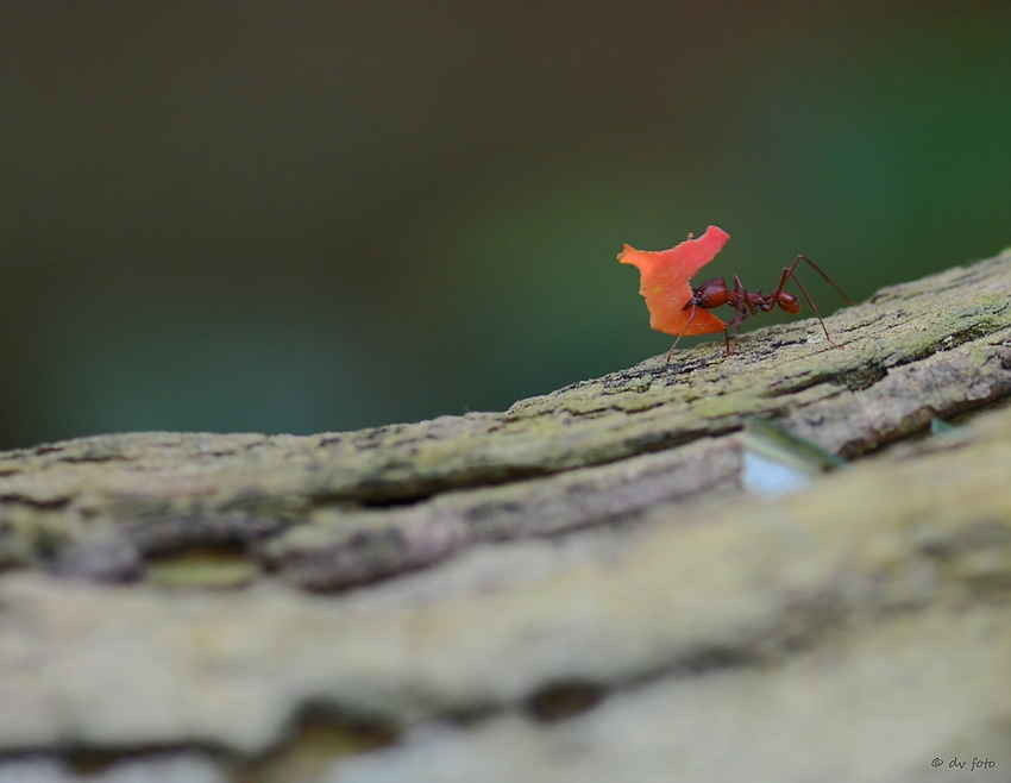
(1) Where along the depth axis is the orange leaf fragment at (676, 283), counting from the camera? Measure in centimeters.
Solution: Approximately 7.6 cm
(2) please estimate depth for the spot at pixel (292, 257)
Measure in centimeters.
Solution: Approximately 10.7 cm
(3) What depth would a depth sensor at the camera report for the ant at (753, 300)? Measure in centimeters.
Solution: Approximately 8.1 cm
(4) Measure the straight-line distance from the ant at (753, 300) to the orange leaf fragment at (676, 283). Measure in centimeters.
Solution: Approximately 0.9 cm
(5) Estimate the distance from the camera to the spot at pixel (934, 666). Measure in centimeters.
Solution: Approximately 4.1 cm
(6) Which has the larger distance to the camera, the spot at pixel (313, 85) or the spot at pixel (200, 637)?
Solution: The spot at pixel (313, 85)
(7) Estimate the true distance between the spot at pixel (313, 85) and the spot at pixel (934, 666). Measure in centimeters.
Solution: Approximately 8.4 cm
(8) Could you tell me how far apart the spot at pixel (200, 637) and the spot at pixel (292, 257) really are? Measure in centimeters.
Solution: Approximately 7.0 cm
